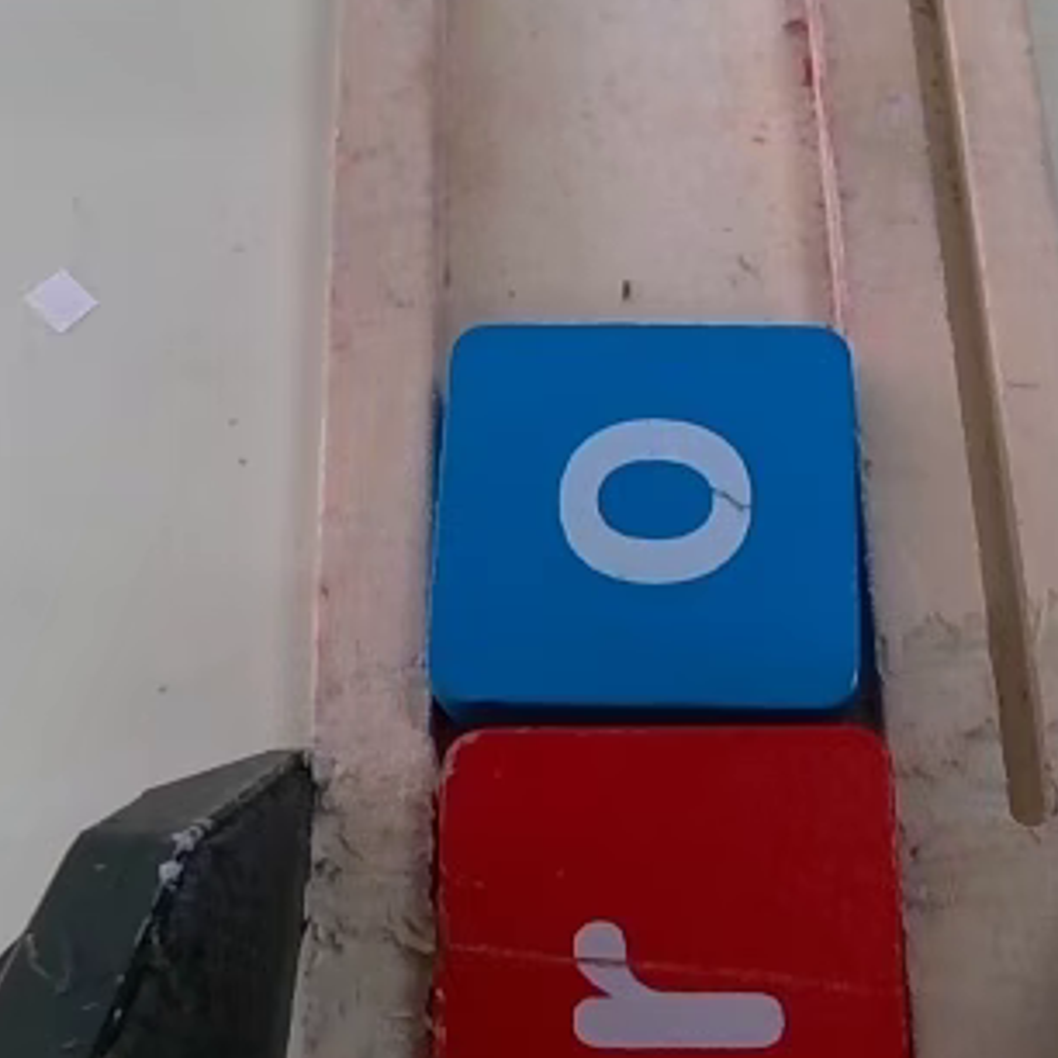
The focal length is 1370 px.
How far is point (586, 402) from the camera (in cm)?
10.7
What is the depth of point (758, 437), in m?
0.106
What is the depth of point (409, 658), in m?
0.102
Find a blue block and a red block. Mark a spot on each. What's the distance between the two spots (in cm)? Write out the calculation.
Blue block: pixel (648, 485), depth ≈ 10.5 cm
Red block: pixel (672, 938), depth ≈ 9.2 cm
Offset in the image plane ≈ 3.2 cm
Depth offset = 10.5 − 9.2 = 1.3 cm
Total distance = √(offset in the image plane² + depth offset²) = √(3.2² + 1.3²) = 3.5 cm
